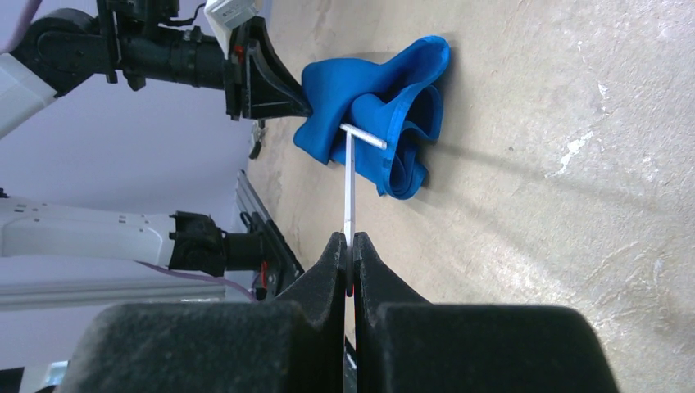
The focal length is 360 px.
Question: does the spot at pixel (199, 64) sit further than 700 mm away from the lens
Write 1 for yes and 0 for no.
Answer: 0

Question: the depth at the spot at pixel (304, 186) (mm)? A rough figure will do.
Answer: 481 mm.

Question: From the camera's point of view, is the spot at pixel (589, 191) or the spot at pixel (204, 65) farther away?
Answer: The spot at pixel (204, 65).

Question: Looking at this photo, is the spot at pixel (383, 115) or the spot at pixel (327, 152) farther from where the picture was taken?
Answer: The spot at pixel (327, 152).

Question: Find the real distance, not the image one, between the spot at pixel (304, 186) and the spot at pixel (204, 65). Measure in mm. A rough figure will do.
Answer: 188 mm.

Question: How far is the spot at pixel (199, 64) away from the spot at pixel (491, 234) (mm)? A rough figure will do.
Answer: 335 mm.

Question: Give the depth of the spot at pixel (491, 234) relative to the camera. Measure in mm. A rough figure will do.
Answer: 215 mm.

